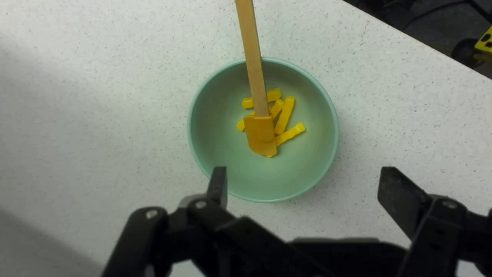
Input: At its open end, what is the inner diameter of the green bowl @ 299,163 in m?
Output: 0.158
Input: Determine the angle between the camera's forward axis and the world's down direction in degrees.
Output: 21
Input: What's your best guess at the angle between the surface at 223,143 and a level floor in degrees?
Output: 60
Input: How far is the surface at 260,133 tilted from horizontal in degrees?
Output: 28
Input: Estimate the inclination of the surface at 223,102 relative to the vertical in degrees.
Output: 32
